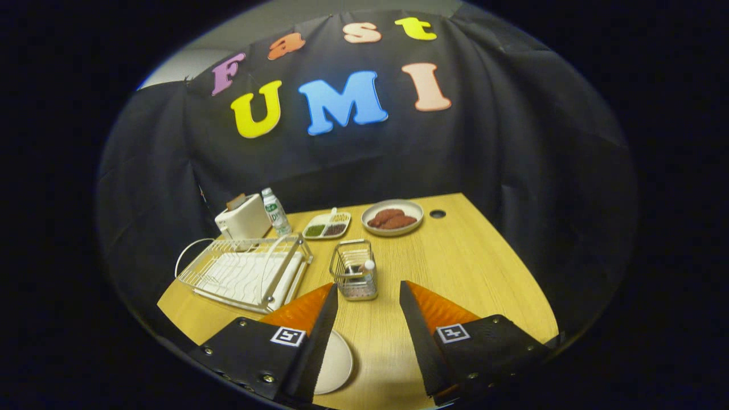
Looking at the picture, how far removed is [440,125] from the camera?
2.073 feet

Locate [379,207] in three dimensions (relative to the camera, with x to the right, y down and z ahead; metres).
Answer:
(0.033, -0.020, 0.658)

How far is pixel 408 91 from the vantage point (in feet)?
1.881

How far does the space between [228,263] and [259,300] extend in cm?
33.9

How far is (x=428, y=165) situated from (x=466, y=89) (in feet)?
1.445

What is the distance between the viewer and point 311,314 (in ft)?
0.306

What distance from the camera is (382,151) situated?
702 millimetres

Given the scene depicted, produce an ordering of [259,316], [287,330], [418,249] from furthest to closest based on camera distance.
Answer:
[418,249] → [259,316] → [287,330]

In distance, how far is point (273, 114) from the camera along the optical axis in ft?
2.050

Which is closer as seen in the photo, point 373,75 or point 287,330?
point 287,330

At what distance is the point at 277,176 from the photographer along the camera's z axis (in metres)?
0.759

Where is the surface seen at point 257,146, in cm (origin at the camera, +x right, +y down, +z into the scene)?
(-51.2, -34.4, 68.9)

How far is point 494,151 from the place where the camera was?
0.613m

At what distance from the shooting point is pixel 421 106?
60.0cm

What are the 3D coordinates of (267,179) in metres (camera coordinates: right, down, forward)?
(-0.471, -0.178, 0.763)

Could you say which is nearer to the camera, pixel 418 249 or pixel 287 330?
pixel 287 330

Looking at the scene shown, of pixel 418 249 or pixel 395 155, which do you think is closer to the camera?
pixel 418 249

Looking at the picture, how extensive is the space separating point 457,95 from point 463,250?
26.75 inches

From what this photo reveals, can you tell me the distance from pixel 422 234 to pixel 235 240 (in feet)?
1.948

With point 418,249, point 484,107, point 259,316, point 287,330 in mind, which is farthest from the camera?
point 484,107

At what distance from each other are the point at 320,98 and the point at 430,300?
811 mm

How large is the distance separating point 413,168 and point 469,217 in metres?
0.328

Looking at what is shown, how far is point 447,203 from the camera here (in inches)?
26.28
